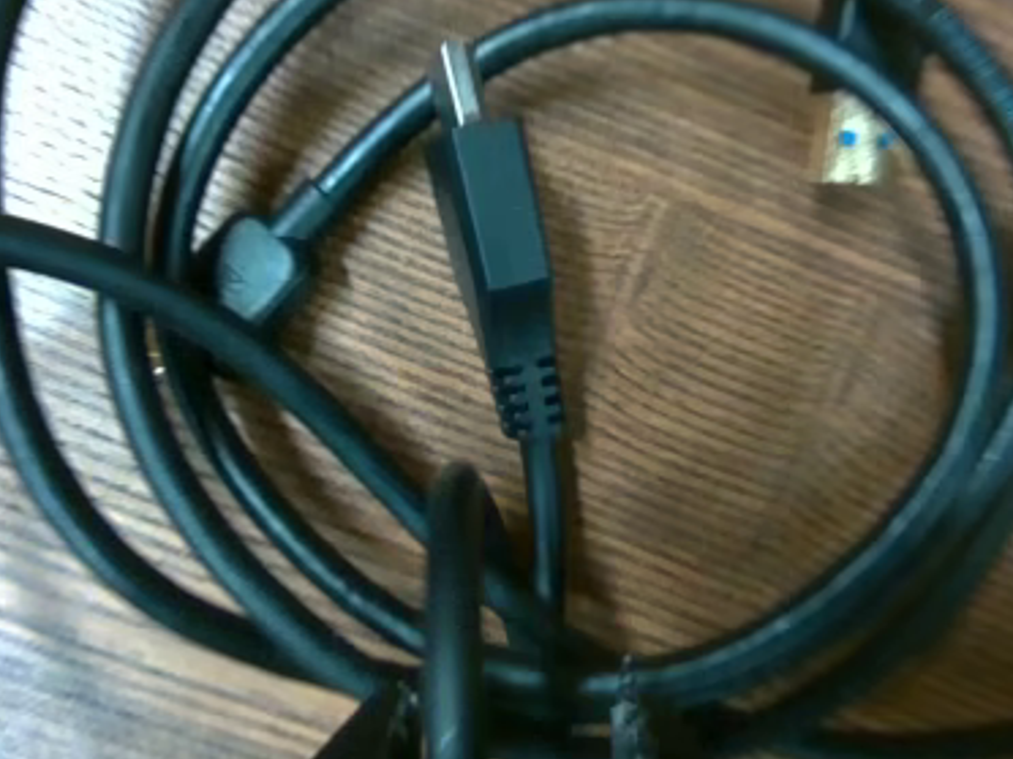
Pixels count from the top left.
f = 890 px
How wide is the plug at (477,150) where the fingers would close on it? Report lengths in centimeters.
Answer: That'd be about 1.2 cm.
